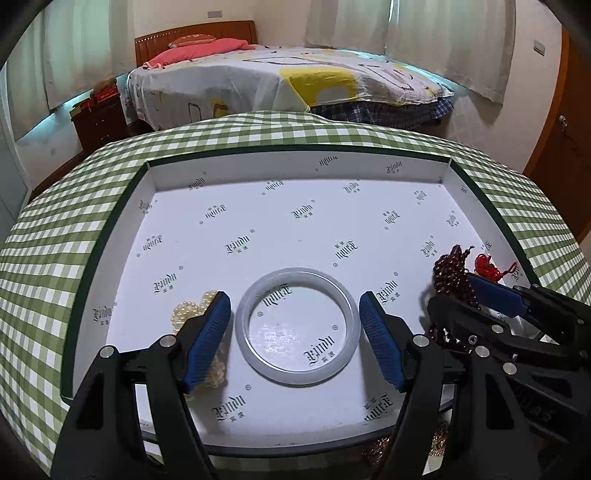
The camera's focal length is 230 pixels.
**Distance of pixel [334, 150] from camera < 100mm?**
no

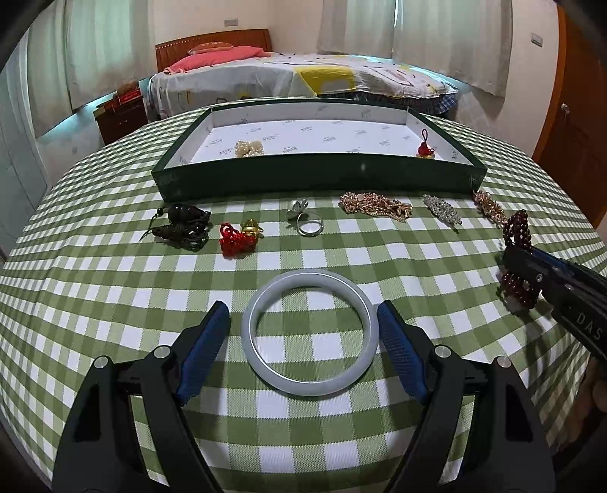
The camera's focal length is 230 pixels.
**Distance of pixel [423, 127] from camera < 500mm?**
yes

